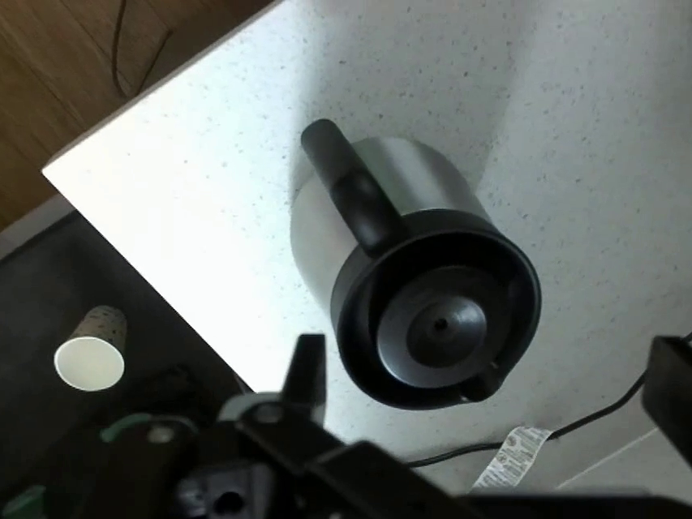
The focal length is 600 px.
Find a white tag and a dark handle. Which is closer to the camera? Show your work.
White tag: at (507, 469), depth ≈ 64.8 cm
Dark handle: at (363, 203), depth ≈ 33.1 cm
Depths: 33.1 < 64.8
Closer: dark handle
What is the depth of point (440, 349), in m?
0.372
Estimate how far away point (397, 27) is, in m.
0.443
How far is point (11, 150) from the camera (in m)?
1.256
